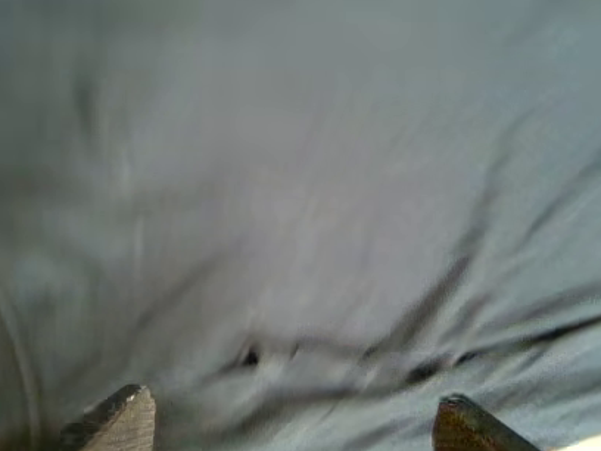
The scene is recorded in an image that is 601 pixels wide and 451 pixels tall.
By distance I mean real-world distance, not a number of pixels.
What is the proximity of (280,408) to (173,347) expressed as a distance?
6.4cm

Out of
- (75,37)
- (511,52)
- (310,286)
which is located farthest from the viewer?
(511,52)

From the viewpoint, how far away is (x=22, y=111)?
0.17m

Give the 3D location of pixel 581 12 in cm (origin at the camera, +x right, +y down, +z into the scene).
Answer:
(15.1, -11.4, 26.0)

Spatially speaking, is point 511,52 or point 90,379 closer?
point 90,379

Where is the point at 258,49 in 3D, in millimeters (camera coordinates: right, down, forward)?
(-17, -73, 200)

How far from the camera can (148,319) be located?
7.91 inches

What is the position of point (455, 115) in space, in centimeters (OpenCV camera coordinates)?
(7.8, -5.5, 24.1)

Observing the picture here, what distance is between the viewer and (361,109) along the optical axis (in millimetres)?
221

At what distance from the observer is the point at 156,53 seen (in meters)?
0.19

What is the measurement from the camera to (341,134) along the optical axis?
8.65 inches

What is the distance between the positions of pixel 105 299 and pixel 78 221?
0.03 metres

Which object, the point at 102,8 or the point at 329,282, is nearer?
the point at 102,8

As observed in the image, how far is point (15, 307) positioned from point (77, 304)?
2.2 cm

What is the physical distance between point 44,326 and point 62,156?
0.07 m

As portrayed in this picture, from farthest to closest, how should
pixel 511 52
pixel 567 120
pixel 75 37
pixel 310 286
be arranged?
pixel 567 120, pixel 511 52, pixel 310 286, pixel 75 37

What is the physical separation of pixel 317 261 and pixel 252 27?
10.5cm

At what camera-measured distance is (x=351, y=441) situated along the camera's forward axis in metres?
0.25

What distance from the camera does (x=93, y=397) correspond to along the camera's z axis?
0.20 meters

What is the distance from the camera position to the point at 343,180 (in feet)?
0.73

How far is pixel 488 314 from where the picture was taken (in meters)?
0.27

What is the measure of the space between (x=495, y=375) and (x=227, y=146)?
0.677 feet

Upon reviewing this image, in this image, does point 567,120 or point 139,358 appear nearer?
point 139,358
